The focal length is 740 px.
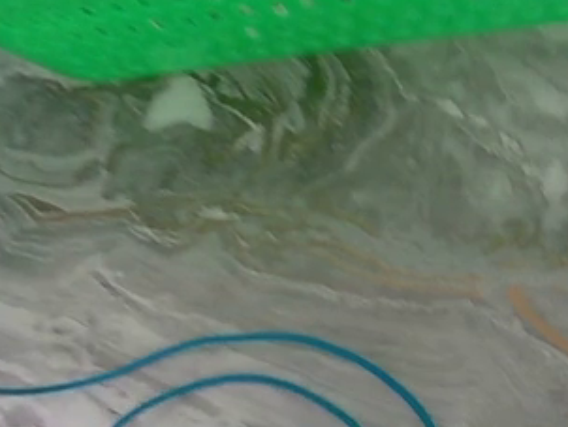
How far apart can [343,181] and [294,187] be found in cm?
1.3

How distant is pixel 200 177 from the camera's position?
202mm

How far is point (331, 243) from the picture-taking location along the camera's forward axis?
0.18 m

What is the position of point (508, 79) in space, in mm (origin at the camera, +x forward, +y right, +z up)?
(181, 55, 33)

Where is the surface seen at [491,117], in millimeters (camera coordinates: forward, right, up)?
(180, 50, 23)

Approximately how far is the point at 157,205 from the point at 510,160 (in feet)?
0.31

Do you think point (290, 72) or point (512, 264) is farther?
point (290, 72)

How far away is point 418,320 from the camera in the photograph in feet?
0.56

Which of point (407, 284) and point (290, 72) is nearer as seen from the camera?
point (407, 284)

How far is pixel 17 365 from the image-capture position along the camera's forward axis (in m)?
0.20

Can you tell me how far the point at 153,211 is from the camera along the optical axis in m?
0.20

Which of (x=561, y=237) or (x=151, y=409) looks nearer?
(x=561, y=237)

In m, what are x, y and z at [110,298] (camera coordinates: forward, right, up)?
(0.200, -0.048, -0.023)

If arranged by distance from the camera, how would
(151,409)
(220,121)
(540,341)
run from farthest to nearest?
1. (220,121)
2. (151,409)
3. (540,341)

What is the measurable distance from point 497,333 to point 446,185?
0.04 meters

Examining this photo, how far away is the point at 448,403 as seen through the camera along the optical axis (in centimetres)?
16.2

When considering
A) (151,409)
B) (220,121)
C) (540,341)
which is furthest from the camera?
(220,121)

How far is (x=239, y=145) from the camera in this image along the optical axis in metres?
0.20

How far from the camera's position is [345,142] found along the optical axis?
19.1 cm

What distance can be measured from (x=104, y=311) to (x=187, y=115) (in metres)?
0.06

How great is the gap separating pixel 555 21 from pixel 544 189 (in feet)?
0.13

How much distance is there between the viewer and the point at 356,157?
0.618ft

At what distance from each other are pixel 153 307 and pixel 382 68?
0.09 m
